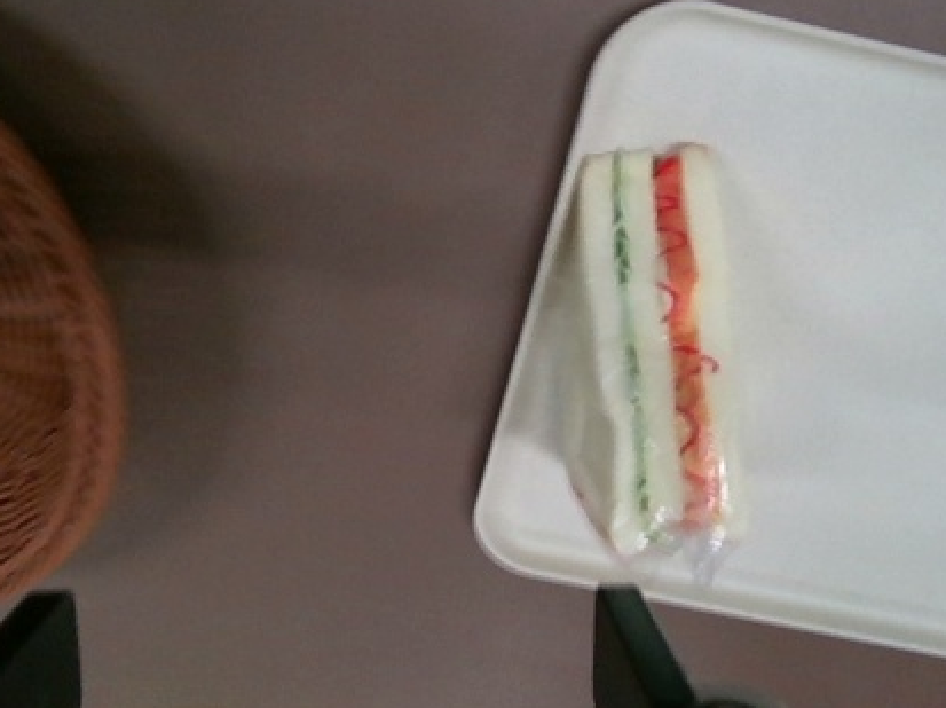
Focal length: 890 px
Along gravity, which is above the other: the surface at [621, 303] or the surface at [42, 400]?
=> surface at [621, 303]
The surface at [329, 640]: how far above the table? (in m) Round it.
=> 0.00
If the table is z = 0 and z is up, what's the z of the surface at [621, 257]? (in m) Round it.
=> 0.04
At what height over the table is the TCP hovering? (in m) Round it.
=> 0.22
